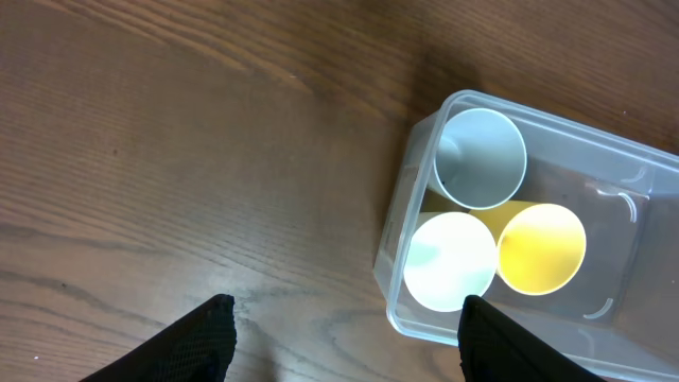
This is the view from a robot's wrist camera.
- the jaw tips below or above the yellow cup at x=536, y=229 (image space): Below
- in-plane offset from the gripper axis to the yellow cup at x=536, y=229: Right 6.4 in; down 3.3 in
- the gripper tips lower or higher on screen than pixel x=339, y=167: Lower
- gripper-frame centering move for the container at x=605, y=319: Right 11.9 in; down 9.3 in
